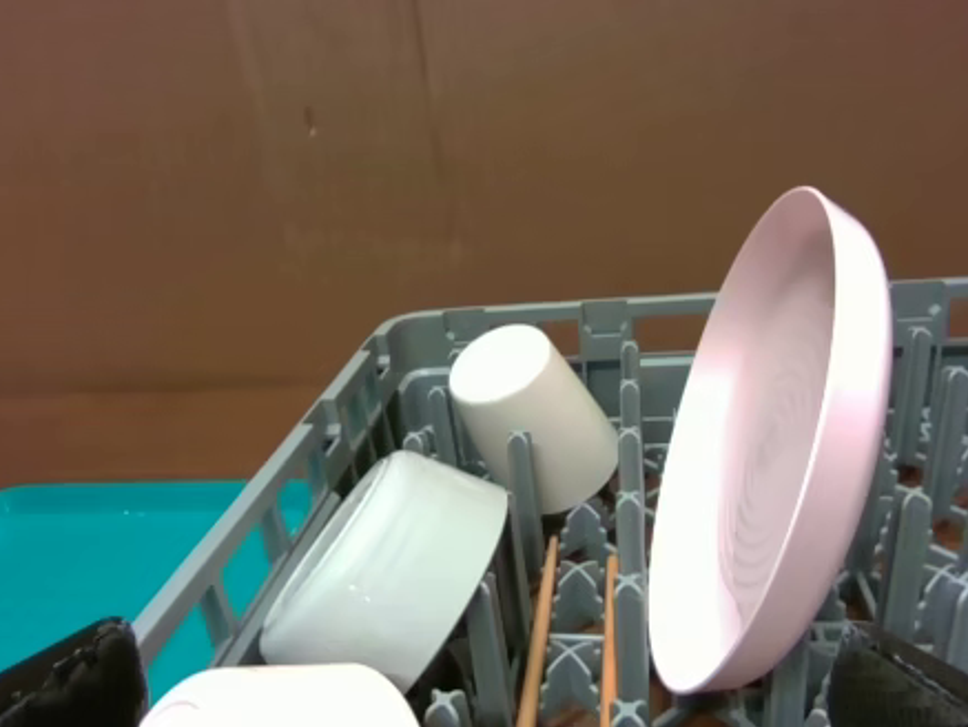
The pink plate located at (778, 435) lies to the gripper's right.
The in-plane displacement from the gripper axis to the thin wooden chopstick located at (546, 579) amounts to 1 inch to the right and 6 inches down.
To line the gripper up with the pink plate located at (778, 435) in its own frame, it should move 4 inches right and 2 inches down.
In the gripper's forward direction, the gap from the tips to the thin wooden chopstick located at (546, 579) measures 8 inches.
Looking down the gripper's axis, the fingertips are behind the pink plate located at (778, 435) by 7 inches.
